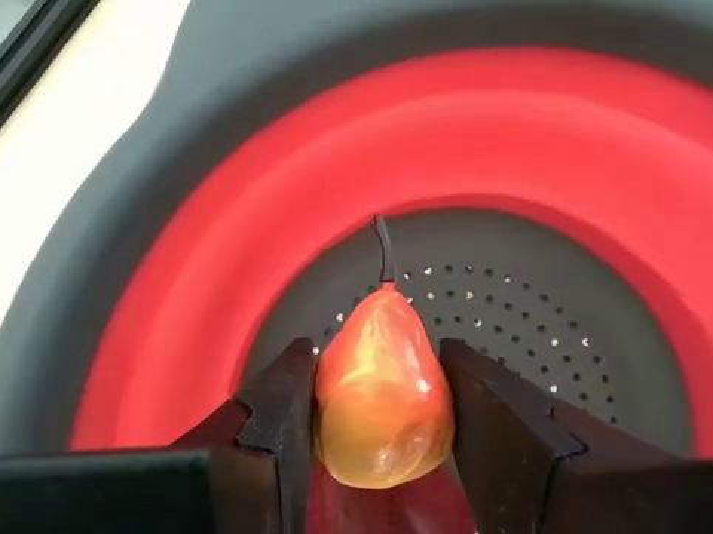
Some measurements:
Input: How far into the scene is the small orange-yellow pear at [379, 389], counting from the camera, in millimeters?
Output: 85 mm
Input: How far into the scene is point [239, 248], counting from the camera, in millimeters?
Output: 115 mm
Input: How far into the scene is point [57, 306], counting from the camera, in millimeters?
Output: 81 mm
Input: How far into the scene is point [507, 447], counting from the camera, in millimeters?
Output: 75 mm
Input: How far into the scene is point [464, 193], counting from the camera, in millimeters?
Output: 136 mm
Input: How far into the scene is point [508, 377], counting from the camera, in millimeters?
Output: 85 mm
